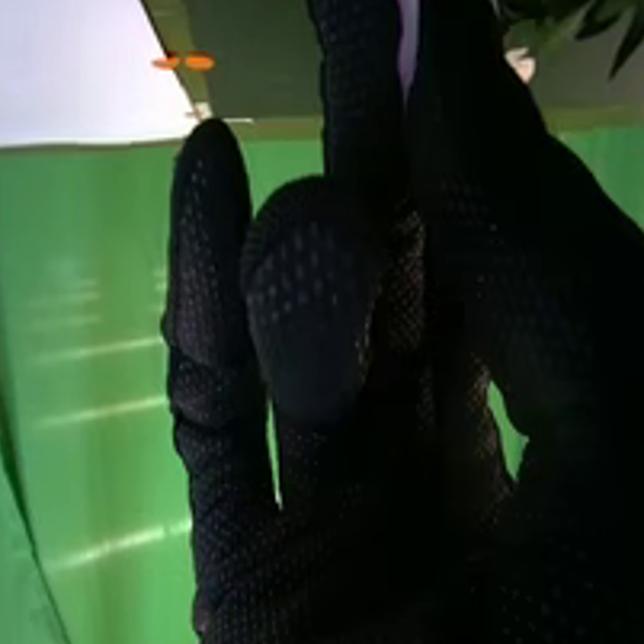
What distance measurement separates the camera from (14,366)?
2.190 feet

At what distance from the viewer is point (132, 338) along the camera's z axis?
721mm

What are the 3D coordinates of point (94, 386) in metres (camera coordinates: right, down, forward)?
(-0.433, 0.069, 0.709)

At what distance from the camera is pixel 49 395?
689 millimetres

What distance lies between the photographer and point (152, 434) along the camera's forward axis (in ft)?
2.463

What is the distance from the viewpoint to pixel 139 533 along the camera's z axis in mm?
759

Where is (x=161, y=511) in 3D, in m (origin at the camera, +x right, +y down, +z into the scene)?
(-0.333, 0.222, 0.770)

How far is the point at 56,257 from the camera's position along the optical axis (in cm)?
66.6

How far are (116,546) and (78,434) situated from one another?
0.148 metres

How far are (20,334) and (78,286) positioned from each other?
10.4 centimetres

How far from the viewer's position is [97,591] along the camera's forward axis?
0.742 m

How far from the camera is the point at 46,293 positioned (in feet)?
2.195

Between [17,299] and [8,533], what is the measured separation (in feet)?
0.834

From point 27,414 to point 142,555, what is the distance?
25.6 cm

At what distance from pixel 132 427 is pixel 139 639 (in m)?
0.261

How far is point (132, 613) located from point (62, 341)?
1.122 feet

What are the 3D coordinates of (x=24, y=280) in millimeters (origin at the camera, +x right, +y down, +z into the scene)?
(-523, -41, 659)

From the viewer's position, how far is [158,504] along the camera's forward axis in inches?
30.19
